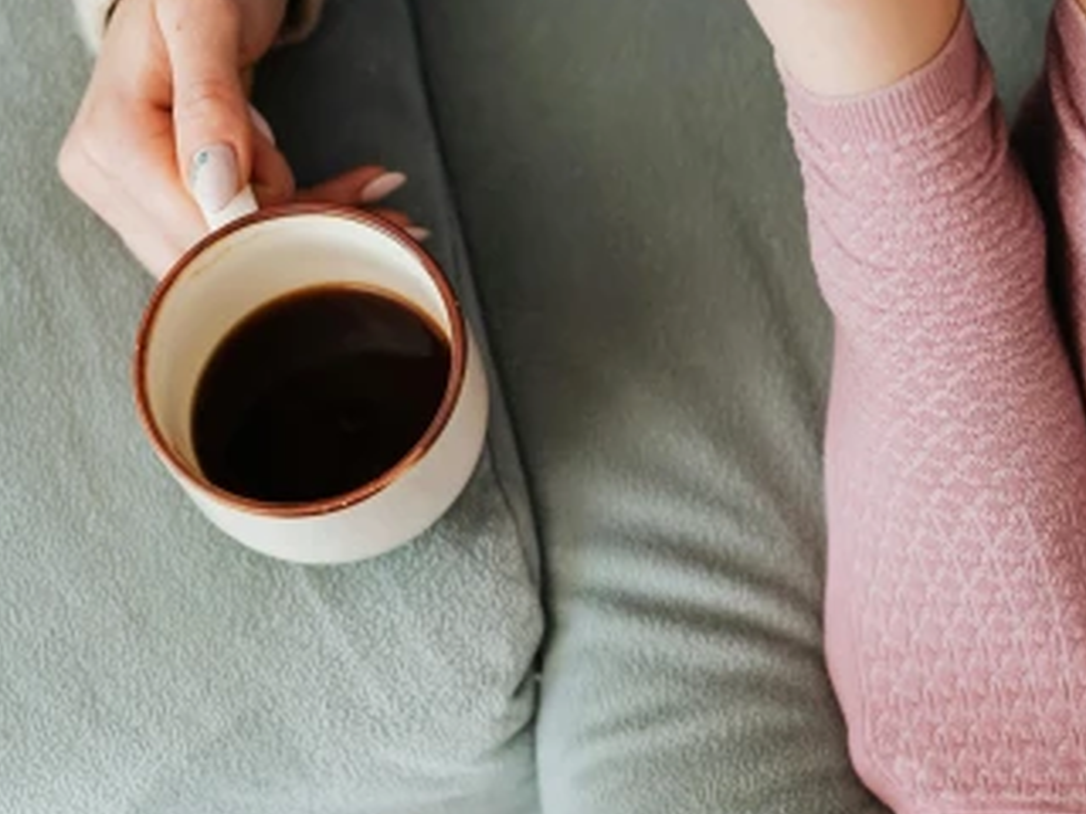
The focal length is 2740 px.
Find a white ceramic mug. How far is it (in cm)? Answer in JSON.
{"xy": [259, 283], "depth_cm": 77.8}
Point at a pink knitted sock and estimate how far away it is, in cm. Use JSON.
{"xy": [975, 503], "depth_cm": 78.3}
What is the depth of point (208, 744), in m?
0.80
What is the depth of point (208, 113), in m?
0.80
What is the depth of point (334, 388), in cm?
78.5
